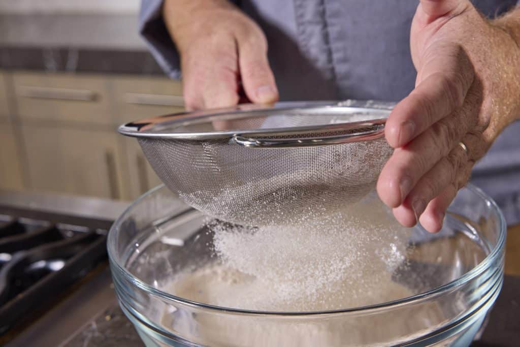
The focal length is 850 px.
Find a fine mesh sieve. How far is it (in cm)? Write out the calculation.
Location: (268, 156)
Opposite edges: (150, 160), (389, 154)
Apparent size = √((389 − 150)² + (160 − 154)²) = 239 px
Actual size ≈ 17.2 cm
Distance = focal length × actual size / apparent size = 850 × 17.2 / 239 = 61.2 cm
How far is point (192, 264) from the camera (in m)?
0.696
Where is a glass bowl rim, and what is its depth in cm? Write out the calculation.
Location: (340, 311)
Opposite edges: (112, 274), (487, 267)
Apparent size = √((487 − 112)² + (274 − 267)²) = 375 px
Actual size ≈ 23.6 cm
Distance = focal length × actual size / apparent size = 850 × 23.6 / 375 = 53.5 cm
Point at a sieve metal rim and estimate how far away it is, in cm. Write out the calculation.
Location: (257, 111)
Opposite edges: (118, 129), (388, 113)
Apparent size = √((388 − 118)² + (129 − 113)²) = 270 px
Actual size ≈ 21.4 cm
Distance = focal length × actual size / apparent size = 850 × 21.4 / 270 = 67.4 cm
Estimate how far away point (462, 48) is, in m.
0.572
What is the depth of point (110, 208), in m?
0.894
